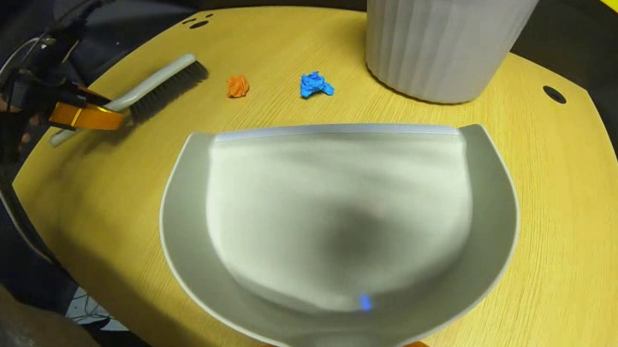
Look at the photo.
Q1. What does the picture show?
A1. A grey-white dustpan is held over a yellowish wooden table with a brush, an orange and a blue crumpled scrap, and a white ribbed bin.

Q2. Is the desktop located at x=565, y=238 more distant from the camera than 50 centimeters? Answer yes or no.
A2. No

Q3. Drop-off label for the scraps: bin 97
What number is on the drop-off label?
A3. 97

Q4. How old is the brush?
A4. Can't tell from the photo.

